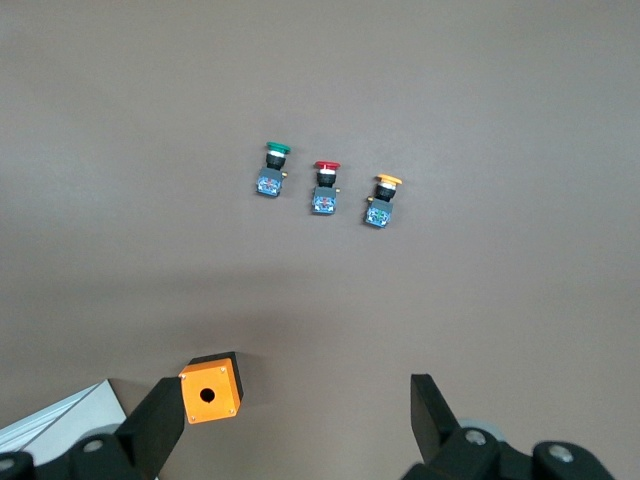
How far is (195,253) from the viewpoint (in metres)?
0.608

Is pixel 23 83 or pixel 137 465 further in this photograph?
pixel 23 83

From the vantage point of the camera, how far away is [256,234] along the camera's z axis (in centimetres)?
60.7

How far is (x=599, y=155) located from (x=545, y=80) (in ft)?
0.479

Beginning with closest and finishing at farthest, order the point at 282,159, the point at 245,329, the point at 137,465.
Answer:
the point at 137,465 → the point at 282,159 → the point at 245,329

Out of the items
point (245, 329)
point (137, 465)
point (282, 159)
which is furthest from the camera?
point (245, 329)

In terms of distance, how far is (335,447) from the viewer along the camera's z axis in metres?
0.635

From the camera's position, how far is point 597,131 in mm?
600

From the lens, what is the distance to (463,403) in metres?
0.632

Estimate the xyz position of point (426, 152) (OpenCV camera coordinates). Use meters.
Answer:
(0.162, -0.138, 0.600)

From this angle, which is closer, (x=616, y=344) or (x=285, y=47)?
(x=285, y=47)

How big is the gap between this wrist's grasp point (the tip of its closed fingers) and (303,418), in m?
0.521

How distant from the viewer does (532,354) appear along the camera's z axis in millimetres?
627

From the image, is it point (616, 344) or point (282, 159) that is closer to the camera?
point (282, 159)

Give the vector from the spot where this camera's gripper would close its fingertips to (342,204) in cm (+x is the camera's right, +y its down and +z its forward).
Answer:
(4.2, -11.8, 44.2)

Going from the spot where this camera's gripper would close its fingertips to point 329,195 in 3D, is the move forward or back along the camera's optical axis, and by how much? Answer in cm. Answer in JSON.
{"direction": "forward", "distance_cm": 41.4}

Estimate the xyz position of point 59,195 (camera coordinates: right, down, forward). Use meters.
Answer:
(-0.410, -0.072, 0.598)

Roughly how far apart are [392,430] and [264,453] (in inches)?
8.45

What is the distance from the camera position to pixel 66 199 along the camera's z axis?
1.965ft

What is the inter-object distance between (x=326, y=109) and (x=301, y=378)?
428mm

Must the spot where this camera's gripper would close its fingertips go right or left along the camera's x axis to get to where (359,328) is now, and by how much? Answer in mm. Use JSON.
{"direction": "right", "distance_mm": 70}

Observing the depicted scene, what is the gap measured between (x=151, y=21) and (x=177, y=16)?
0.132 feet

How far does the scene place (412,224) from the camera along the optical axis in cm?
60.9

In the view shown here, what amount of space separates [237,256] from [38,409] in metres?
0.411

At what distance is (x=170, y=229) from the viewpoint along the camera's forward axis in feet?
1.985

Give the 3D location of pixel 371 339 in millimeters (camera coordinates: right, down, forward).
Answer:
(79, 157, 622)

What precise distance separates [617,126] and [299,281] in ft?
1.820
